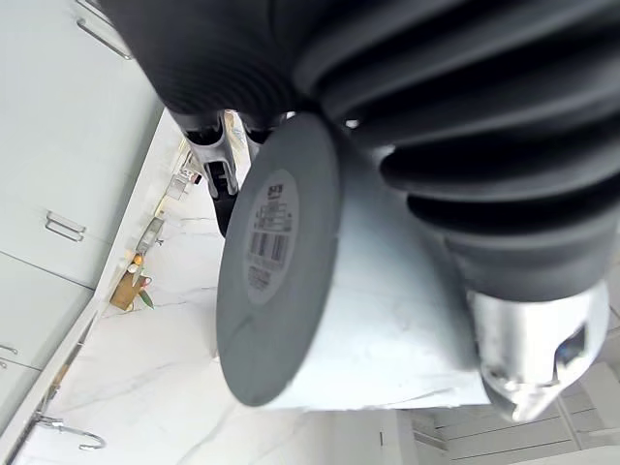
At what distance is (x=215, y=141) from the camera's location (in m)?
0.12

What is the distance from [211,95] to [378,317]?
3.09 inches

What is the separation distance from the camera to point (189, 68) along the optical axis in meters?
0.08

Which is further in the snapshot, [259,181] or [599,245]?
[259,181]

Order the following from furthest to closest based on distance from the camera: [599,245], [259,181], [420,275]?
[259,181], [420,275], [599,245]

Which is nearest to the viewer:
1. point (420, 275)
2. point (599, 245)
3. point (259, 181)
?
point (599, 245)

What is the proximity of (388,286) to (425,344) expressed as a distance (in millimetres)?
22

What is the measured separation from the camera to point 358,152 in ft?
0.24

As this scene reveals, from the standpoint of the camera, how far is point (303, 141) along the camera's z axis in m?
0.09

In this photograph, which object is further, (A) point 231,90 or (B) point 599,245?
(A) point 231,90

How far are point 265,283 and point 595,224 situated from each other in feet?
0.27

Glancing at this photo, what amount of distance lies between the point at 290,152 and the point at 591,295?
3.46 inches

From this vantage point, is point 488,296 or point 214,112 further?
point 214,112

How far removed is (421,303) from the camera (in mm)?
81

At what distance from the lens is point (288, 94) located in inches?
3.25

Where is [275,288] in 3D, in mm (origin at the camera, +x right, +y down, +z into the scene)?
(-13, 15, 90)

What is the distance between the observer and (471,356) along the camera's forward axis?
0.09 m

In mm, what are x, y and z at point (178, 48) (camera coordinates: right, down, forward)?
(-33, -45, 69)

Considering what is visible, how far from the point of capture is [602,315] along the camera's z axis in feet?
0.26

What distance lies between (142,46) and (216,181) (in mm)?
76

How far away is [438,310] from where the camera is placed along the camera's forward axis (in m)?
0.08

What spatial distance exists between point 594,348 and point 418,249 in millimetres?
56

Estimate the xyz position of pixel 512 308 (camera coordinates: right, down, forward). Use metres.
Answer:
(0.047, 0.017, 0.072)
